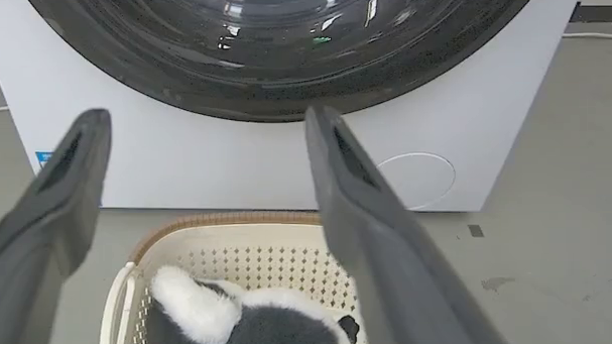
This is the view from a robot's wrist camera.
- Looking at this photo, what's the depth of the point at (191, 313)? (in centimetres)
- 47.5 centimetres
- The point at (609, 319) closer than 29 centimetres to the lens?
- nope
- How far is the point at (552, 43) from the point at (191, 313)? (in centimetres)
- 44.6 centimetres
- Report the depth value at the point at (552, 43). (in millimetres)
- 528 millimetres
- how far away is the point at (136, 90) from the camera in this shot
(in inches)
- 19.1 inches
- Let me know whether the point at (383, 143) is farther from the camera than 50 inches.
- nope
